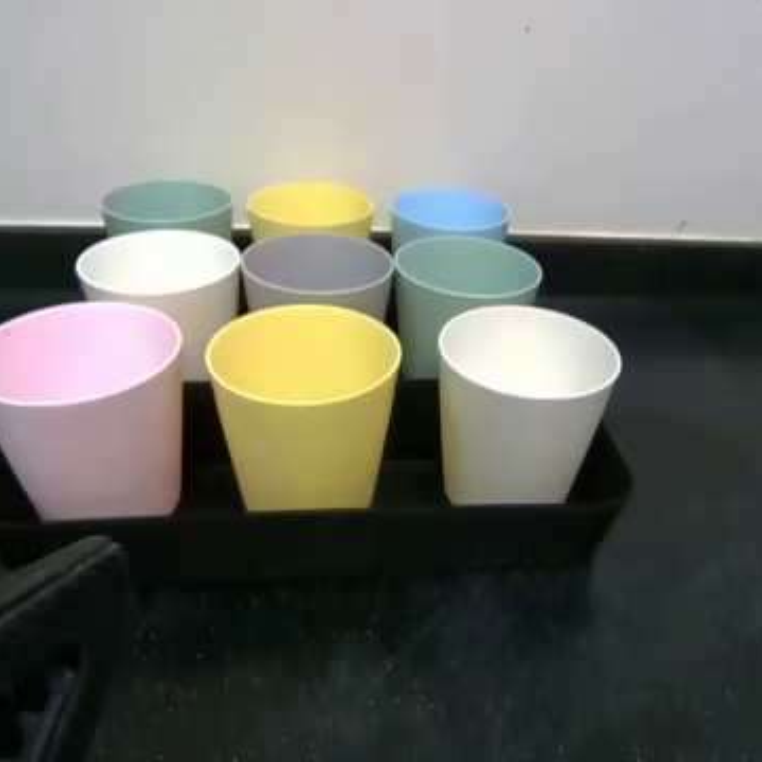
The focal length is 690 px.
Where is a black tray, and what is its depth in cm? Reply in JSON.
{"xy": [214, 542], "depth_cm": 26.4}
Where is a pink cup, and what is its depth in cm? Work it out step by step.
Position in the image: (75, 369)
Opposite edges: (71, 305), (71, 517)
Apparent size = 517 - 305 = 212 px
True size: about 8.7 cm
Depth = focal length * true size / apparent size = 690 * 8.7 / 212 = 28.3 cm
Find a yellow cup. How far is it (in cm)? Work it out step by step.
Position in the image: (303, 358)
Opposite edges: (300, 305), (308, 508)
Apparent size = sqrt((308 - 300)^2 + (508 - 305)^2) = 203 px
True size: about 8.5 cm
Depth = focal length * true size / apparent size = 690 * 8.5 / 203 = 28.9 cm
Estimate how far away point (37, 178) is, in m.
0.449
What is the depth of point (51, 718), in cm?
8.5
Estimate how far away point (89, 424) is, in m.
0.240
